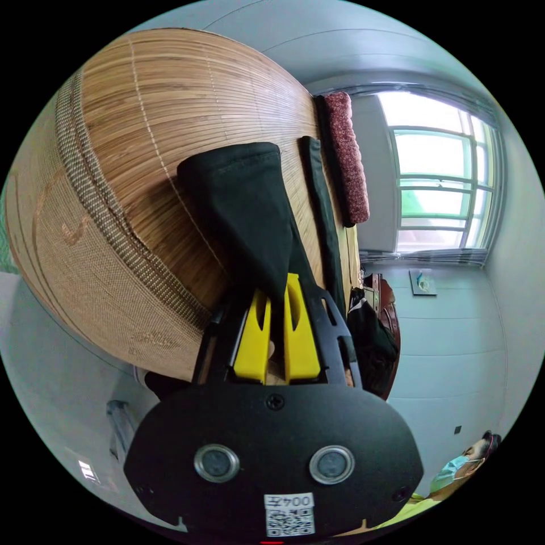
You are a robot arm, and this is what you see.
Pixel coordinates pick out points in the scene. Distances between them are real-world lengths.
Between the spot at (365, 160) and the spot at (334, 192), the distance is 179.9 cm.
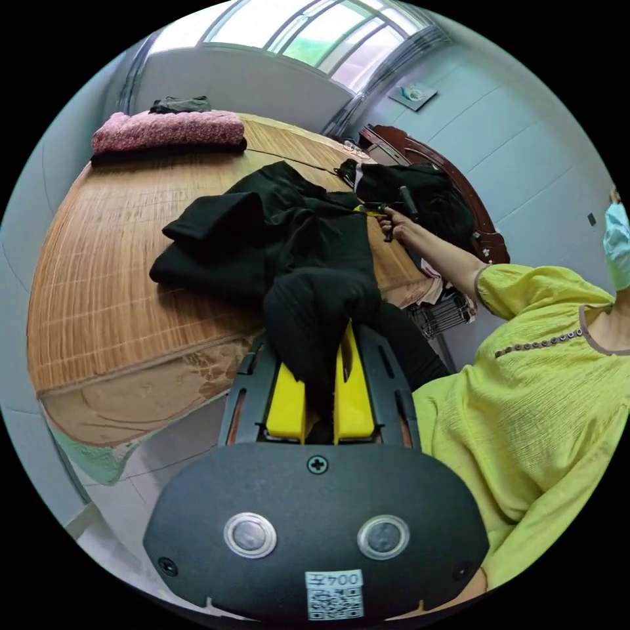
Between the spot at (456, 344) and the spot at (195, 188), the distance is 231.1 cm.
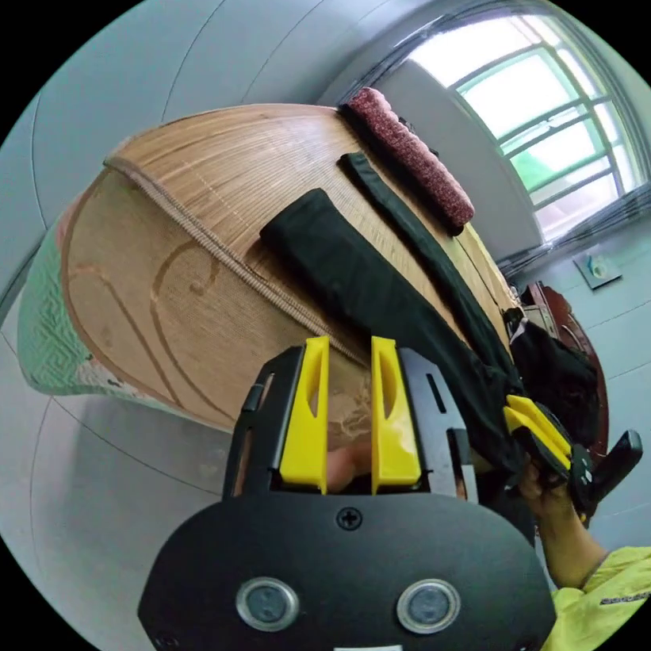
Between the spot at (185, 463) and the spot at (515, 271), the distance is 335.9 cm.
